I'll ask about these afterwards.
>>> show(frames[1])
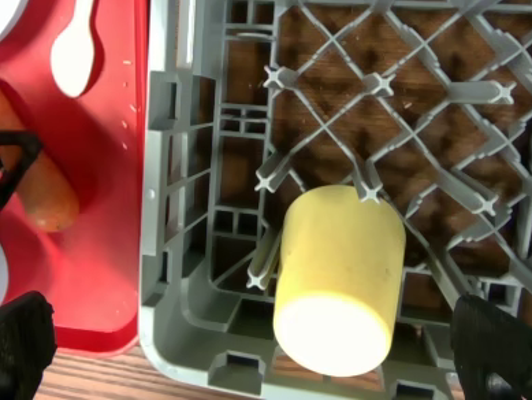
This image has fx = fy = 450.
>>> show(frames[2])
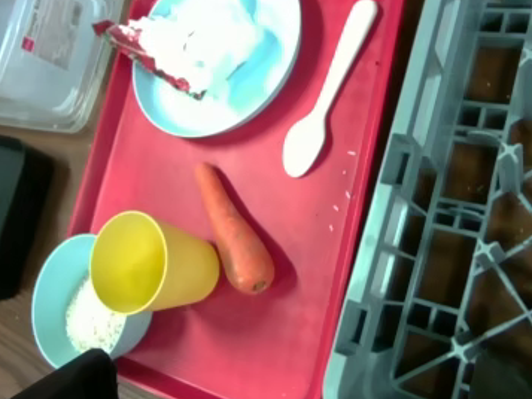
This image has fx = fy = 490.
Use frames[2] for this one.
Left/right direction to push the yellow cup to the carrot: right.
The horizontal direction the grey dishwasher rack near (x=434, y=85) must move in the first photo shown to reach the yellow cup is left.
